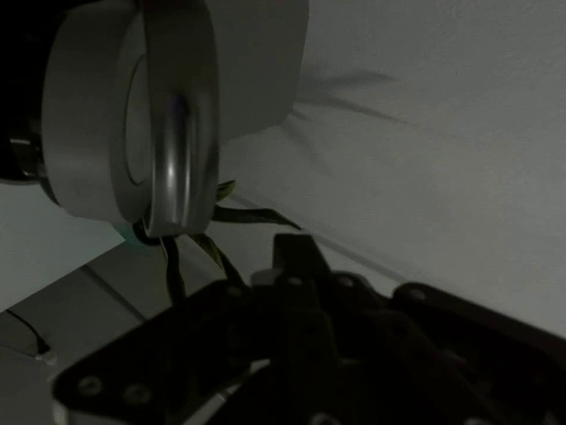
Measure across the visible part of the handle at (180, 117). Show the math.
Physical size: about 3.1 cm
Edge pixels: (150, 118), (219, 116)
Size in pixels = sqrt((219 - 150)^2 + (118 - 116)^2) = 69 px
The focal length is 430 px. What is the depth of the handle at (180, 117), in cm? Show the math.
Distance from the camera = focal length * physical size / size in pixels = 430 * 3.1 / 69 = 19.3 cm
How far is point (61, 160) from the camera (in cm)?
18.4
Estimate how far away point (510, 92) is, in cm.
52.2
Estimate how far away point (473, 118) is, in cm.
56.6
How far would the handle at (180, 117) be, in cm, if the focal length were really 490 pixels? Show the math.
Distance from the camera = focal length * physical size / size in pixels = 490 * 3.1 / 69 = 22.0 cm
